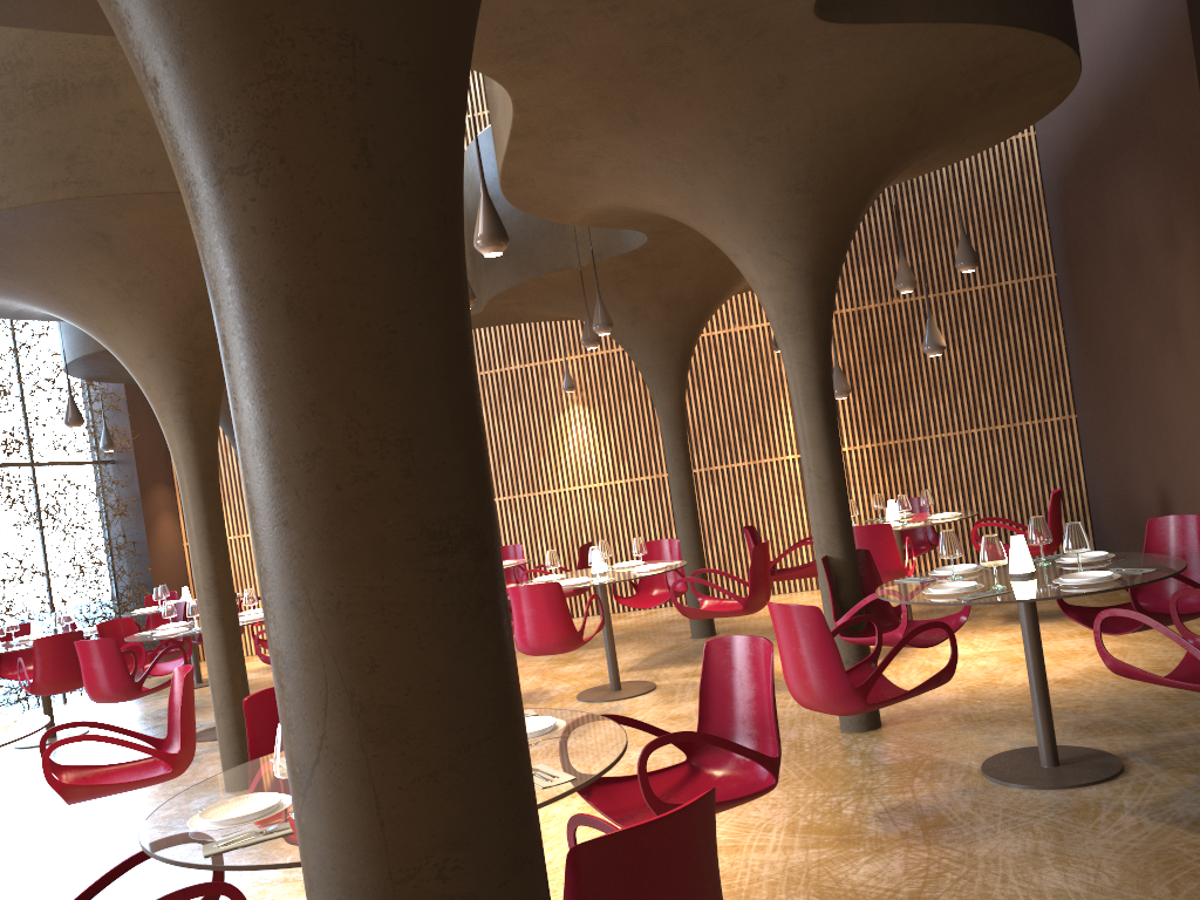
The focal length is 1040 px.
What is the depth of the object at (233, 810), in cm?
339.4
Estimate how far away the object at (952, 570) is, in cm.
653.4
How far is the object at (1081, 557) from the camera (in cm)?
626.3
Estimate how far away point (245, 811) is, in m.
3.388
